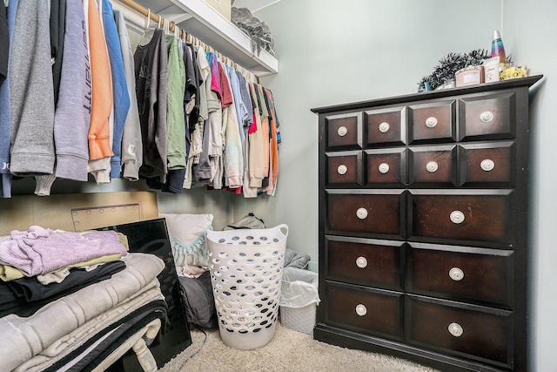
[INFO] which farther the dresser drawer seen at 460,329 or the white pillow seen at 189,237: white pillow
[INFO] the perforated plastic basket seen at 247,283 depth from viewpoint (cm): 148.7
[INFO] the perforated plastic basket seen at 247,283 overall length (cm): 60.2
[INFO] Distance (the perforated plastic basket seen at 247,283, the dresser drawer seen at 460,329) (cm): 98.1
